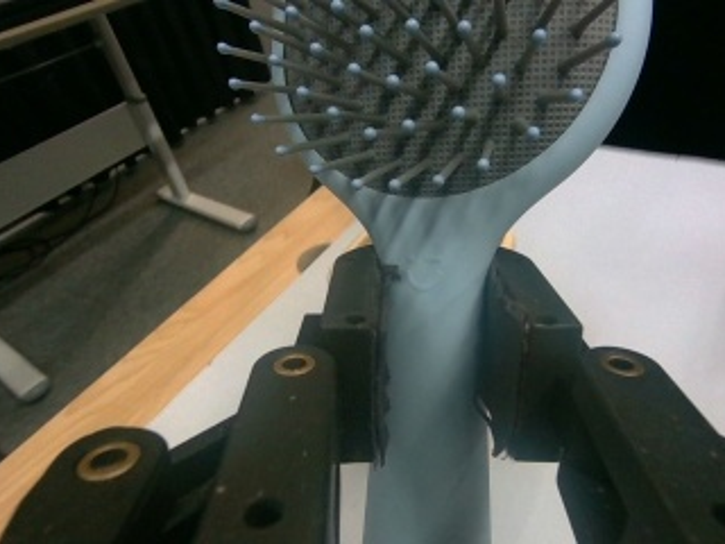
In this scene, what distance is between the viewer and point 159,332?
1.467 feet

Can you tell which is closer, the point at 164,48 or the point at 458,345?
the point at 458,345

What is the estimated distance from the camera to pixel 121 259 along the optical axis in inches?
66.25

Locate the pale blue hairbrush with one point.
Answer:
[447, 125]

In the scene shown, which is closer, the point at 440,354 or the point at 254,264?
the point at 440,354

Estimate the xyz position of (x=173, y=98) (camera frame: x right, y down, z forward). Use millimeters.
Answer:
(-826, -760, 2185)

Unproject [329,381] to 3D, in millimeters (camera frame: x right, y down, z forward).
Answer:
(-4, 15, 68)

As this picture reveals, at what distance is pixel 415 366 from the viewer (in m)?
0.090

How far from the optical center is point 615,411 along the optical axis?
6.0cm

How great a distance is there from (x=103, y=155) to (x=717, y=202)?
171.5 cm

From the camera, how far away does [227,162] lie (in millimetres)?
2077

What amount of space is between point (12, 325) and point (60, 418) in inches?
55.26

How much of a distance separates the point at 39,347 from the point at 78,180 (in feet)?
1.767

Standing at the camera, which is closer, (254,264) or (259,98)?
(254,264)

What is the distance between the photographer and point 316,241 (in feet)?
1.642

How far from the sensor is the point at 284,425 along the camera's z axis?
61mm

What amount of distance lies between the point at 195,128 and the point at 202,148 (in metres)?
0.220

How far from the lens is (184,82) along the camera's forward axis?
7.225 feet
